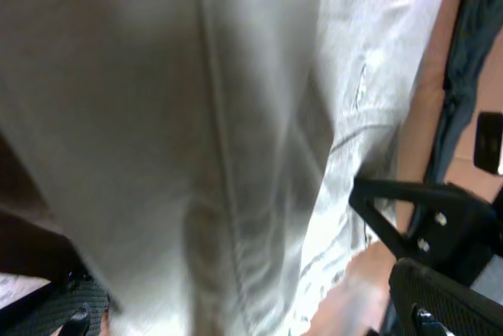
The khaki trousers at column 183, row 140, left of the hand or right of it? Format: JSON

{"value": "left"}

